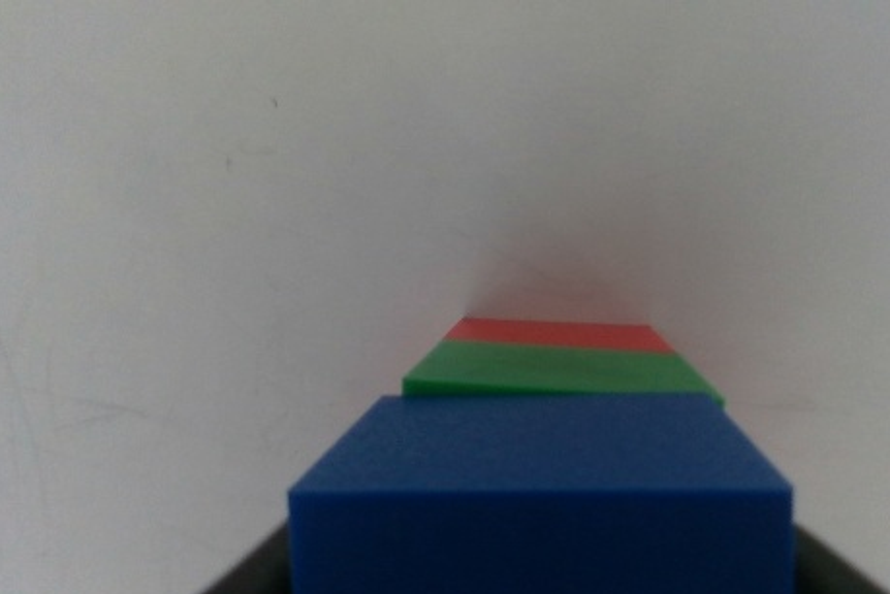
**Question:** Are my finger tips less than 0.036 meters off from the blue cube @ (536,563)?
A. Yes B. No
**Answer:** A

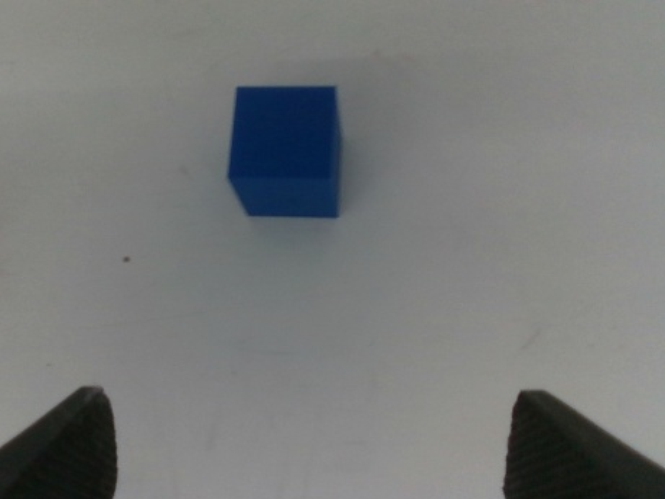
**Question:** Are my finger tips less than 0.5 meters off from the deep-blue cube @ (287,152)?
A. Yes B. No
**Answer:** A

